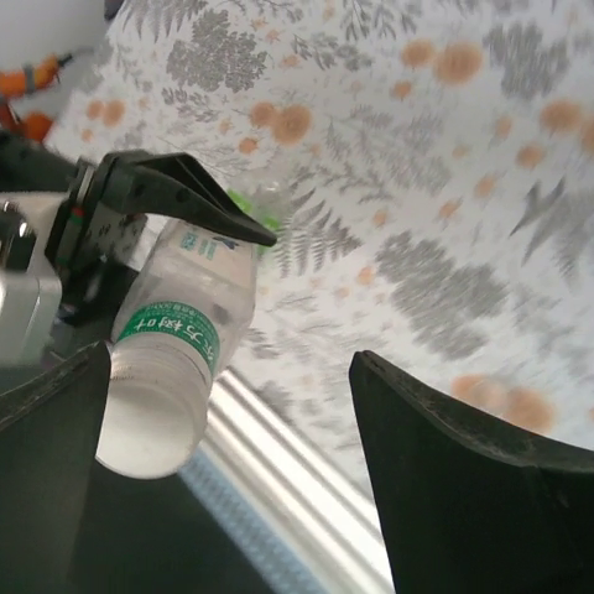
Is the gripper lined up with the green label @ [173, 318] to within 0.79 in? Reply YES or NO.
NO
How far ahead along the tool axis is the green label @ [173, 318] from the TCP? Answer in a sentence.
Moving straight along its axis, the tool tip reaches the level of the green label @ [173, 318] after 1.2 in.
